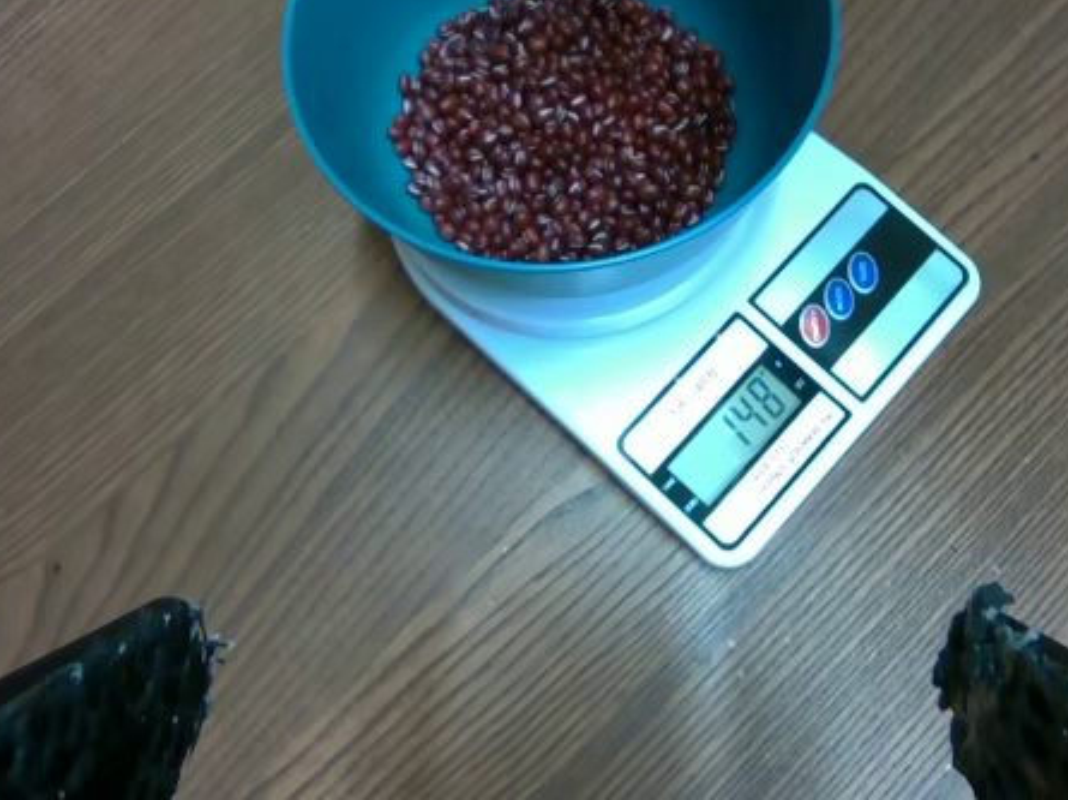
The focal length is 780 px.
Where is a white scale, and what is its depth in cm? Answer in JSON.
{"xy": [718, 395], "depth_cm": 28.0}
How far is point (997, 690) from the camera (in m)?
0.087
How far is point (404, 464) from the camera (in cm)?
29.9
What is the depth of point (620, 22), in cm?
29.3
